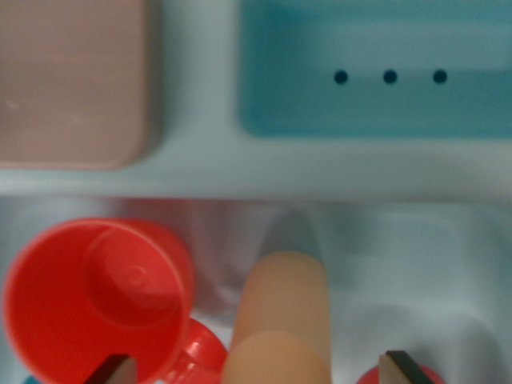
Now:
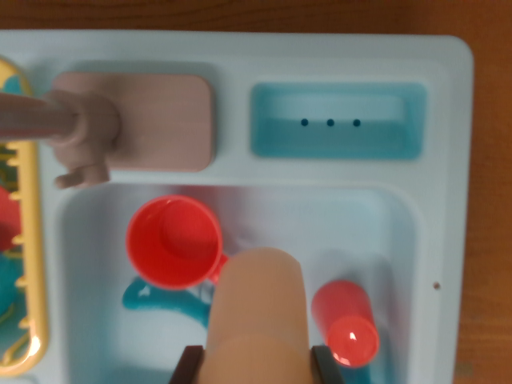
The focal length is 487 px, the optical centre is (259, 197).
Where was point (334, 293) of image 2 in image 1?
out of view
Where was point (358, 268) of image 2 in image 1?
[432, 338]
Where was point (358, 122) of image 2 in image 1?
[442, 74]
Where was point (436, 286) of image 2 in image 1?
out of view
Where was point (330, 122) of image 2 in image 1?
[389, 74]
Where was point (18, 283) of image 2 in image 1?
out of view
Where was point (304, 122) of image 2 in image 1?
[340, 75]
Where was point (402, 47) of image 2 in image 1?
out of view
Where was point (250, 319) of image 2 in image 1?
out of view
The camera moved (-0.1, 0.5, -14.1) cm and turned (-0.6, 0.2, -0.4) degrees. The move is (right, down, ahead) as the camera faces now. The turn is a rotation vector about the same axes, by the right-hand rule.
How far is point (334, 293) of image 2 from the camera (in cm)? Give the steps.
In image 1: out of view, so can't triangulate
Estimated depth ≈ 32.1 cm
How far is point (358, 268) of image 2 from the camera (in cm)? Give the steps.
In image 1: (432, 338)
Lens distortion: small
Without the rotation = (432, 338) rotated by (0.6, -0.2, 0.4) degrees = (429, 334)
Disparity in x = 429 - 358 = 71 px
Pixels from centre = 429 - 259 = 170 px
Depth = (focal length * move right - pixels from centre * move ahead) / disparity = (487 * (-0.1) - 170 * (-14.1)) / 71 = (-48.7 - (-2397)) / 71 = 2348.3 / 71 = 33.1 cm
